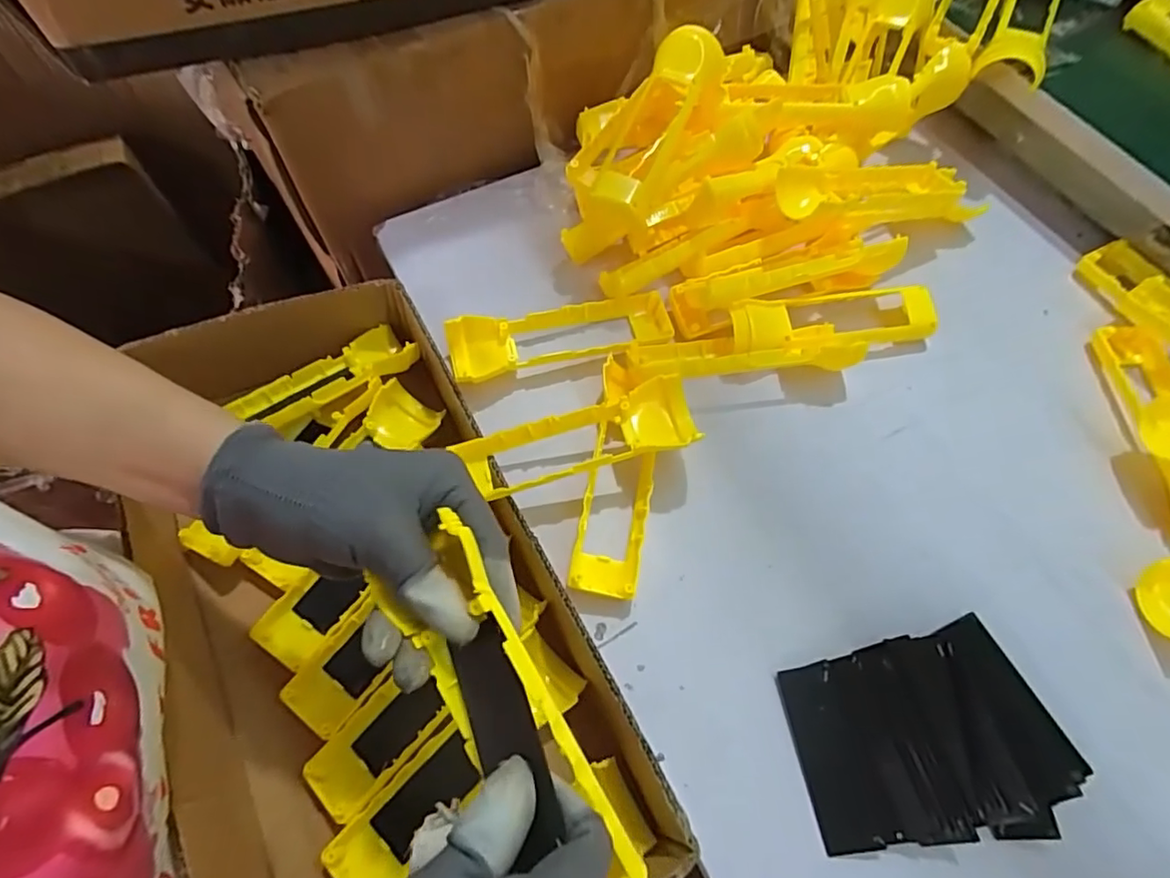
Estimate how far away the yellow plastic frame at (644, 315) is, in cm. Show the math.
Opposite edges: (448, 352), (672, 323)
Real size ≈ 16.8 cm
Size in the image = √((672 − 448)² + (352 − 323)²) = 226 px
Focal length ≈ 580 px
Depth = focal length × real size / size in the image = 580 × 16.8 / 226 = 43.1 cm
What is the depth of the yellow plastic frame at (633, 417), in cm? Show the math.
Opposite edges: (472, 477), (687, 404)
Real size ≈ 14.9 cm
Size in the image = √((687 − 472)² + (477 − 404)²) = 227 px
Depth = focal length × real size / size in the image = 580 × 14.9 / 227 = 38.1 cm
